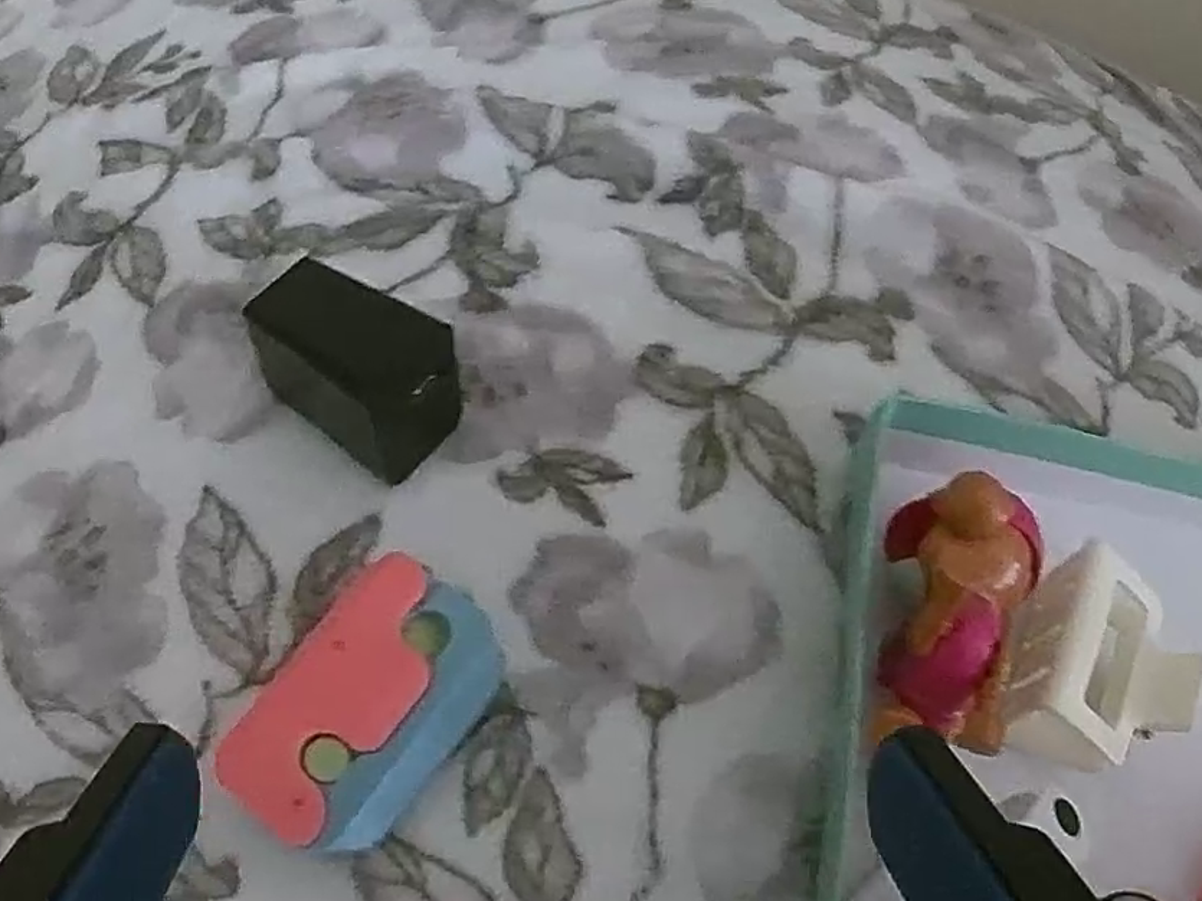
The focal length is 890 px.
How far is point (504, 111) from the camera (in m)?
0.281
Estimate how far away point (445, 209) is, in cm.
27.4
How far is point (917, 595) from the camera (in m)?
0.199
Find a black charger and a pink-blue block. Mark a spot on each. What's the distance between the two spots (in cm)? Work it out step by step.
Black charger: at (350, 367), depth ≈ 20.4 cm
Pink-blue block: at (357, 705), depth ≈ 18.7 cm
Gap in the image plane ≈ 7.6 cm
Depth gap = 20.4 - 18.7 = 1.7 cm
Straight-line distance = √(gap in the image plane² + depth gap²) = √(7.6² + 1.7²) = 7.8 cm
